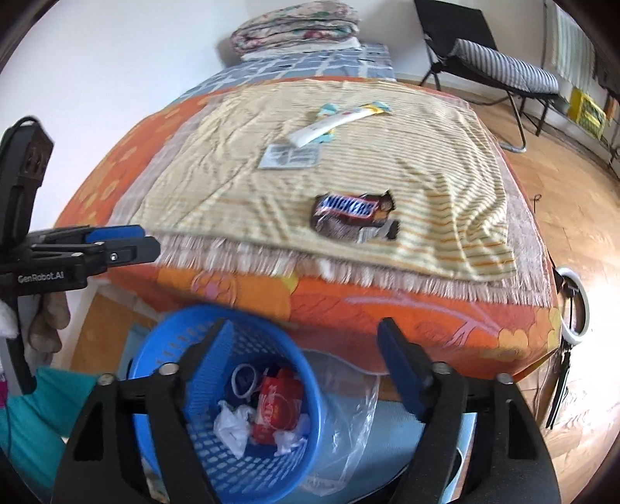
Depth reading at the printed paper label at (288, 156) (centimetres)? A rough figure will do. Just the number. 29
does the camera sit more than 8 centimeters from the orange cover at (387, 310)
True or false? true
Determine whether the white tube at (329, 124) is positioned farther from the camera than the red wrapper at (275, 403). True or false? false
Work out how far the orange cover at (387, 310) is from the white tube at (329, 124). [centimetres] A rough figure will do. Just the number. 26
